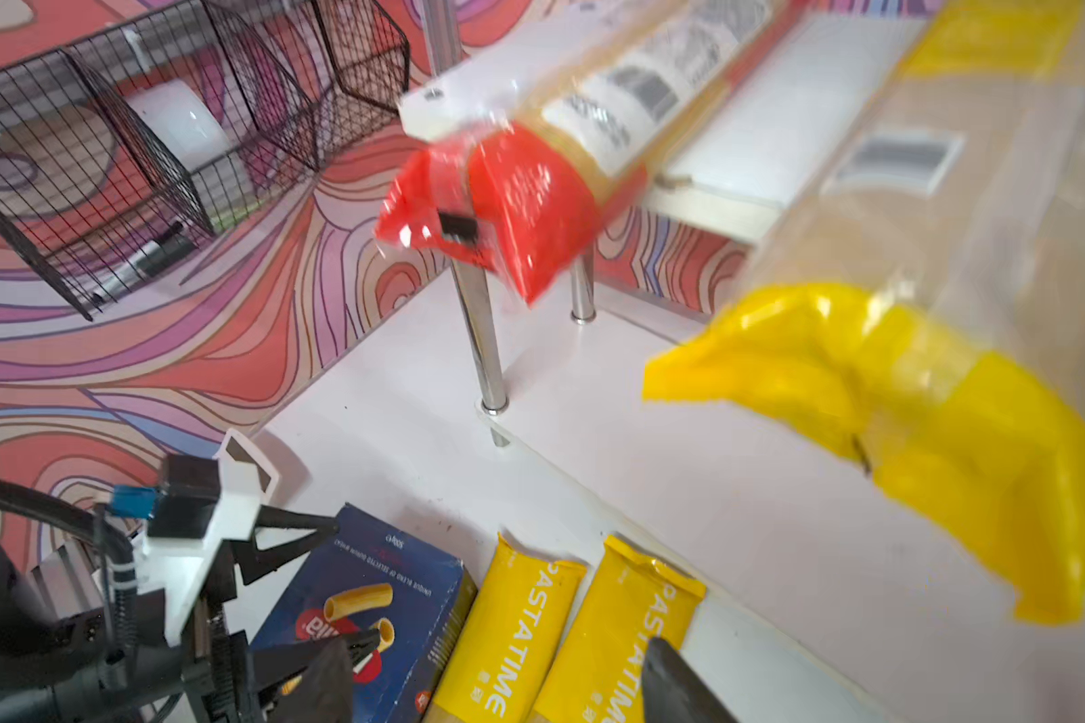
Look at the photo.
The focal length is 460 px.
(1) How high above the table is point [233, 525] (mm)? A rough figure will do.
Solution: Around 248 millimeters
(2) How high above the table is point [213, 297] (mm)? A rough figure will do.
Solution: Around 137 millimeters
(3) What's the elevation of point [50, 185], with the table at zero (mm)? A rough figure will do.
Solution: Around 304 millimeters
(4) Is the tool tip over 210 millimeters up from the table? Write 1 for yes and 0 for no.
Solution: 1
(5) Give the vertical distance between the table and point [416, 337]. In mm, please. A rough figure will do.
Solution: Around 0 millimeters
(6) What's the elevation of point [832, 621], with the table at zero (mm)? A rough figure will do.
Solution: Around 66 millimeters
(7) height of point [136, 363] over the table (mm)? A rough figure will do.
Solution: Around 122 millimeters
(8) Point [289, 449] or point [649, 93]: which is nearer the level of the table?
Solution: Point [289, 449]
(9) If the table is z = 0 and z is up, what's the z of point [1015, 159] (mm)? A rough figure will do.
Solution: Around 378 millimeters
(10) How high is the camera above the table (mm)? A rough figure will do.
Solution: Around 447 millimeters
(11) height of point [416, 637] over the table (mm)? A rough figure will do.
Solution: Around 70 millimeters
